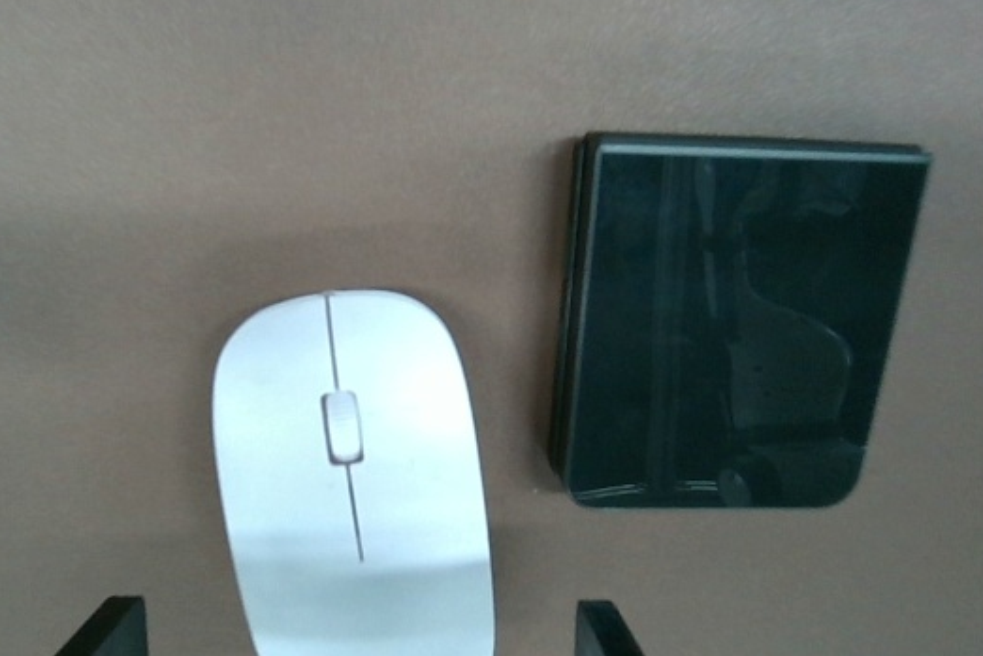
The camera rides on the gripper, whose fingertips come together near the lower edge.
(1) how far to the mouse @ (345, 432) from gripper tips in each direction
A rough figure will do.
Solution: Left: 0 in, up: 2 in, back: 0 in.
